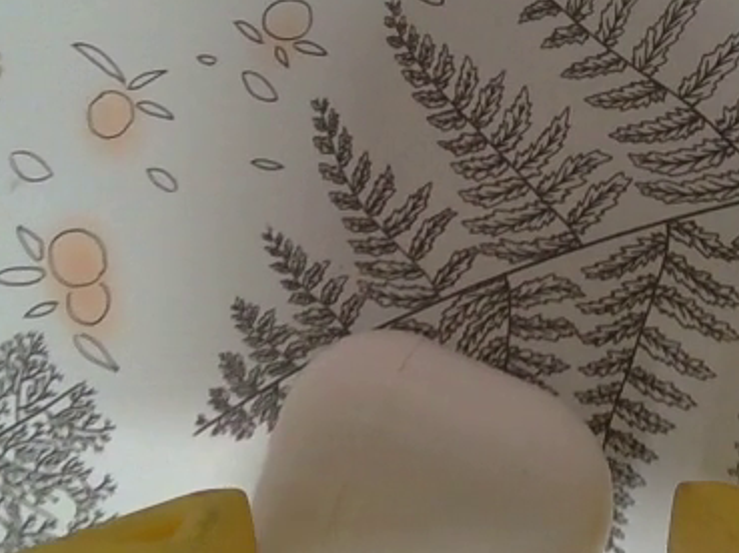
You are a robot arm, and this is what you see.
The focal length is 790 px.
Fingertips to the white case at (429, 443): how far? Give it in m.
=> about 0.01 metres
